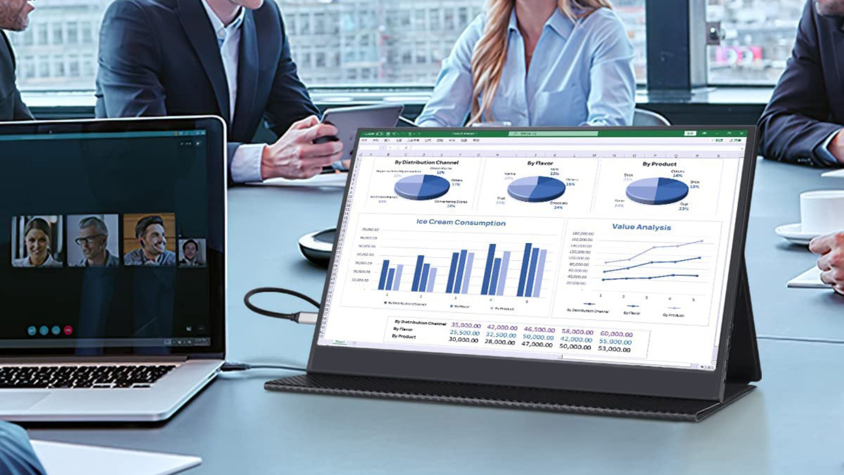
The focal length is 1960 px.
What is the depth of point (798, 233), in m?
2.151
